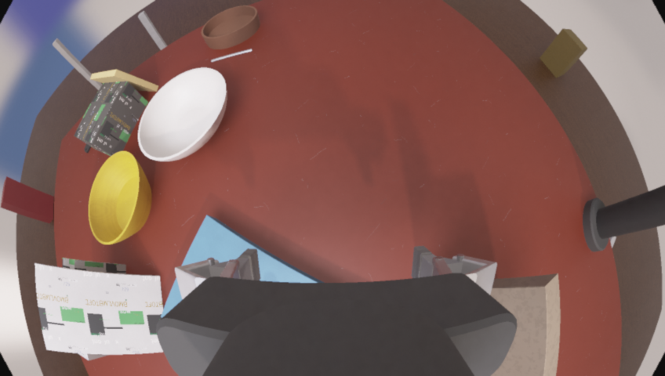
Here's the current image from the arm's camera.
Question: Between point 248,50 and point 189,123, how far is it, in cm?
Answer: 14.4

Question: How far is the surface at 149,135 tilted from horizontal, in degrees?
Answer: 61

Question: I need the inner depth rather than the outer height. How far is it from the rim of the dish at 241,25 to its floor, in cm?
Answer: 2.1

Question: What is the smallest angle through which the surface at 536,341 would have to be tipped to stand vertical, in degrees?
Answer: 13

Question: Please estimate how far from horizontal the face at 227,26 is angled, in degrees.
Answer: 0

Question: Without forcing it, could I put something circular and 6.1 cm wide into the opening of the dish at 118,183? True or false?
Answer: true

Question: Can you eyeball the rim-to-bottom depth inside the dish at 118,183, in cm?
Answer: 4.0

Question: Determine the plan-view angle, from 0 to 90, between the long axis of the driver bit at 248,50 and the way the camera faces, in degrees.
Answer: 84

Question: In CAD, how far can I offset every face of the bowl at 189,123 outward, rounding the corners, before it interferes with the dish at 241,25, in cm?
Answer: 8.8

